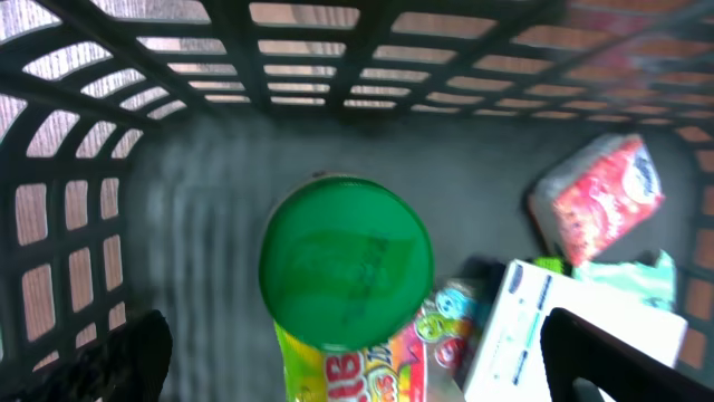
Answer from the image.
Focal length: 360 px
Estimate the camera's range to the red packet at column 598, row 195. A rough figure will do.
~215 mm
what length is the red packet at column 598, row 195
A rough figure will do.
~81 mm
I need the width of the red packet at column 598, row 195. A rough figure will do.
~58 mm
